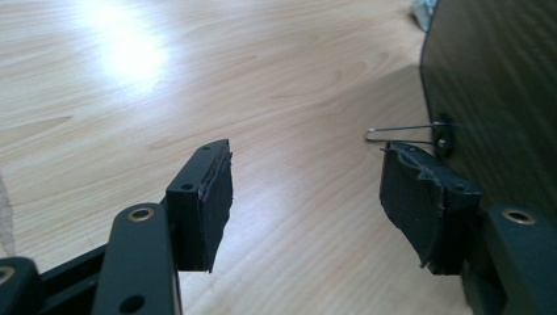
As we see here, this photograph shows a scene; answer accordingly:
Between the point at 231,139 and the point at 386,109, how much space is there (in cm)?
16.8

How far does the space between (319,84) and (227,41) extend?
10.9 cm

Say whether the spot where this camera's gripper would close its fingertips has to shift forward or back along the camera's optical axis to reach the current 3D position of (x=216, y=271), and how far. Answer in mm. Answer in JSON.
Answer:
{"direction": "forward", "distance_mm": 56}

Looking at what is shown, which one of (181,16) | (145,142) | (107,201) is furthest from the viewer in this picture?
(181,16)

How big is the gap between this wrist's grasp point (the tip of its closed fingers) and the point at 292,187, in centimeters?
10.3

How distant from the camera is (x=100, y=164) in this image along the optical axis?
7.55 inches

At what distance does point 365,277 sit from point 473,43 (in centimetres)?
19.3

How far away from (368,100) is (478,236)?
248 millimetres

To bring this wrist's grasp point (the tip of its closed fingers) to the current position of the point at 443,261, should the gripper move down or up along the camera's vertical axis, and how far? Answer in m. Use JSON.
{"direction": "down", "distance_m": 0.021}

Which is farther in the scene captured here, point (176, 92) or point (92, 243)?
point (176, 92)

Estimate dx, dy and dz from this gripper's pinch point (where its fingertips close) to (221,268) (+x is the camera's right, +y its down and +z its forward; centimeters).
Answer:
(-4.4, 6.0, 5.8)

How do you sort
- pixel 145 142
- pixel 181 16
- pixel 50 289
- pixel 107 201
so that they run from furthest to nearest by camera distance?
pixel 181 16
pixel 145 142
pixel 107 201
pixel 50 289

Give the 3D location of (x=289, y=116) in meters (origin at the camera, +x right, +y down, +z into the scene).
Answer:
(0.011, -0.037, 0.258)

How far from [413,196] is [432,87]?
0.262 metres

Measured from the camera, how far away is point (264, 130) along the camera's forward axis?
24.1cm

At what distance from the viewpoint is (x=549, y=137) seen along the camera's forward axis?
0.134 metres

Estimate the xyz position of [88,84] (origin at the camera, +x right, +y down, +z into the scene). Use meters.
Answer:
(-0.153, -0.059, 0.230)

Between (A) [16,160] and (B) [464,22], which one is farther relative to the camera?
(B) [464,22]

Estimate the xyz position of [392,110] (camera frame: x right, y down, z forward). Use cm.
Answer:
(12.0, -4.8, 29.5)

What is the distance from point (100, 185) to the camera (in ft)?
0.602

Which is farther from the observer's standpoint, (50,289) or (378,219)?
(378,219)

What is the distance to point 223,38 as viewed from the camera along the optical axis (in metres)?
0.306

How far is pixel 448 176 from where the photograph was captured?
0.255ft

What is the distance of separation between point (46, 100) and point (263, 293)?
21.1 centimetres

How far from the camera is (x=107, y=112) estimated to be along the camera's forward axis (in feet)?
0.715

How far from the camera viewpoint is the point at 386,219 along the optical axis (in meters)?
0.215

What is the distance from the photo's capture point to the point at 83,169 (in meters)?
0.187
